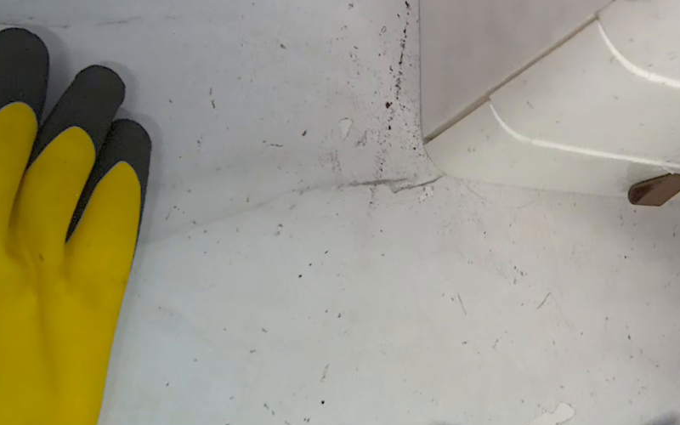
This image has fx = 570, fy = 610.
### Tell me how far it is between pixel <145, 339> and pixel <268, 299>. Answer in inches. A rough figure will do. Leave out the unit.
2

### Guess how far pixel <318, 407> is from the lens. Answer in inches. A rough figure will do. Leave out the unit.
11

### Distance of pixel <425, 200> from the lens in inches? A rough figure will do. Leave out the unit.
13

### What's the depth to pixel <268, 299> in inches? A rough figure will do. Leave out the unit.
11

### Could you estimate how far pixel <121, 338> is from the camera in inches? A rough figure will do. Leave out the unit.
11

### In this picture, how far from the camera is pixel <145, 339> in inches? A rough figure will do. Leave out the unit.
11

### Tell me the distance from the viewpoint to pixel <148, 266>. Answer in inches. A rough figure will do. Leave out the unit.
11

### Checking: how far is pixel <224, 82> from my camera right now in inches? A rough figure will do. Leave out the unit.
12

